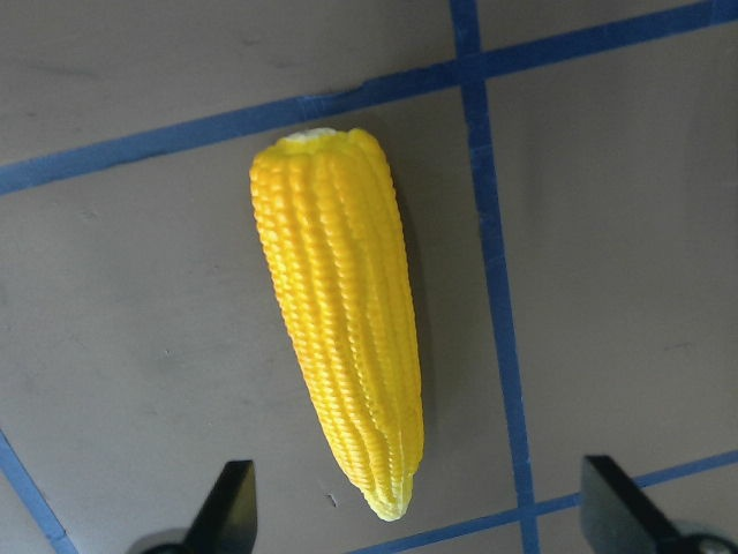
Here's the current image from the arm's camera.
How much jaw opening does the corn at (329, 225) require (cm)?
Approx. 4.8 centimetres
